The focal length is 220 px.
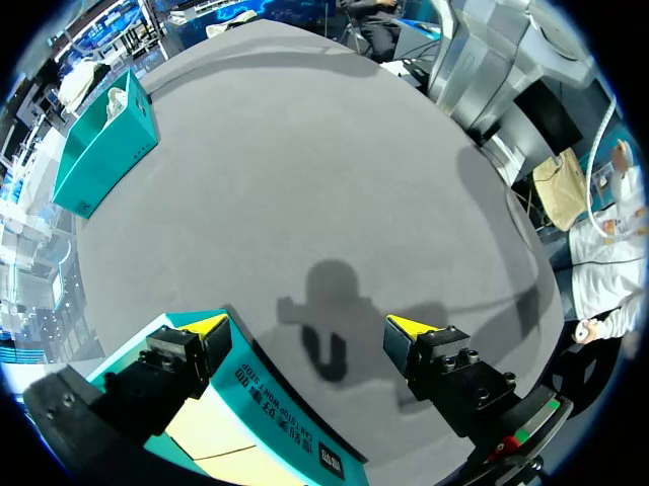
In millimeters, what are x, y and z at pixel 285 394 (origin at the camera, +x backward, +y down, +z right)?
(-242, 212, -45)

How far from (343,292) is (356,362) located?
0.107 meters

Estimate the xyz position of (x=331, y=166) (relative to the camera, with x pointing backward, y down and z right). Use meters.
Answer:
(-0.339, -0.125, 0.021)

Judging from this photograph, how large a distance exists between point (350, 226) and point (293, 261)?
98 mm

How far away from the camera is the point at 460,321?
11.01 inches

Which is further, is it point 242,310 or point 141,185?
point 141,185

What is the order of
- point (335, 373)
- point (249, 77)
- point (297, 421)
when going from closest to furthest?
1. point (297, 421)
2. point (335, 373)
3. point (249, 77)

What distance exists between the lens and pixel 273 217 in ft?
1.036

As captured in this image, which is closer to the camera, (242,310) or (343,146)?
(242,310)

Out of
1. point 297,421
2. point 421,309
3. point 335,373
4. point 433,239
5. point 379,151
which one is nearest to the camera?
point 297,421

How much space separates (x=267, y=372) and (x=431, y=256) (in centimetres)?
29.9

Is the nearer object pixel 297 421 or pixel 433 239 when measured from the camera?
pixel 297 421

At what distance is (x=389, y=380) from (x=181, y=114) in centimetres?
69.5

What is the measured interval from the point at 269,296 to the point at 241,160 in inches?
9.23

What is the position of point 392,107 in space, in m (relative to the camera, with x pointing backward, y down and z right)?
(-0.381, -0.294, 0.163)

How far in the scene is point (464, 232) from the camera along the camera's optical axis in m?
0.316

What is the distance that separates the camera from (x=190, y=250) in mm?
301

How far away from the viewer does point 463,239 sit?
31.3 centimetres

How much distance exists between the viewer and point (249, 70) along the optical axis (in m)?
0.419

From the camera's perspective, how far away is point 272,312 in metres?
0.283

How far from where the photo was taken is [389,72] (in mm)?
421

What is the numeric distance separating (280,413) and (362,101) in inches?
21.86

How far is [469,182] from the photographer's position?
34.1 cm
